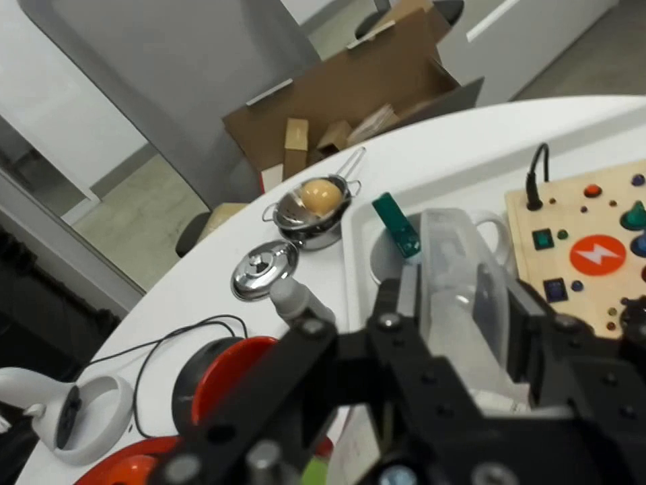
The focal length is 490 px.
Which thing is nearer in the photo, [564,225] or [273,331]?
[564,225]

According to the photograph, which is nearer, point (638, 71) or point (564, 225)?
point (564, 225)

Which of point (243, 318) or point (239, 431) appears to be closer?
point (239, 431)

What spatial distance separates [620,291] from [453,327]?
0.284 metres

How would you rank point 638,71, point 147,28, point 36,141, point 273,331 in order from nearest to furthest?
point 273,331, point 147,28, point 638,71, point 36,141

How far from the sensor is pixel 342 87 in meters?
0.996

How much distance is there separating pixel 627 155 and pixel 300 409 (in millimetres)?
507

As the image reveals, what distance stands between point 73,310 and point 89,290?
0.128 m

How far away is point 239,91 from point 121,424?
0.744 meters

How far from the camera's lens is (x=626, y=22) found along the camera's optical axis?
2.163 meters

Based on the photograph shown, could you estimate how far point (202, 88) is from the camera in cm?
103.2

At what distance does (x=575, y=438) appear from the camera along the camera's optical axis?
8.9 centimetres

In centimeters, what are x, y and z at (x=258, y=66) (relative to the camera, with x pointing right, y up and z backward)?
(-14.2, 39.2, -111.2)

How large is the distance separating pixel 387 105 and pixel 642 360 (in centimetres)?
97.2

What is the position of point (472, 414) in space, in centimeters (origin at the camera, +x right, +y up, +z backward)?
(2.7, -3.1, -8.8)

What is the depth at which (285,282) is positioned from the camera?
49.5 cm

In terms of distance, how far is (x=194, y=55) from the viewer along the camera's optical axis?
102.0cm

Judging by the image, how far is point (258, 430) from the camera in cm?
9.2

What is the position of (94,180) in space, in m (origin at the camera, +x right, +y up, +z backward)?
(-1.465, 0.397, -3.299)

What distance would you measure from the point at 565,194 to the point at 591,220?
4.3cm

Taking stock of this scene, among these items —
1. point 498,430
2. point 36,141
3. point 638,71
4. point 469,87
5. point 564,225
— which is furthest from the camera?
point 36,141

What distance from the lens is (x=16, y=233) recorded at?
3.742 ft

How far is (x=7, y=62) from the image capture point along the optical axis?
2856mm
